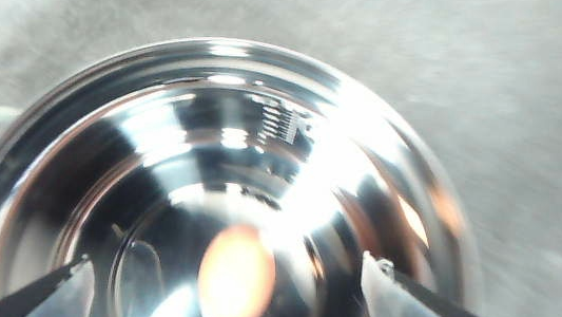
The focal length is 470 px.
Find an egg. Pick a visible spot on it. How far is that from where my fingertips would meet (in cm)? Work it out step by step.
Where the fingertips would meet: at (236, 269), depth ≈ 13.4 cm
Egg: at (236, 279), depth ≈ 27.5 cm
Ahead = object depth - fingertip depth = 27.5 - 13.4 = 14.1 cm
Right of the fingertips ≈ 0.0 cm
Down from the fingertips ≈ 3.3 cm
Total distance = √(ahead² + right² + down²) = √(14.1² + 0.0² + 3.3²) = 14.5 cm
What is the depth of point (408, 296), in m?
0.108
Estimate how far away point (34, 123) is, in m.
0.223
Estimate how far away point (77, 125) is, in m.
0.230
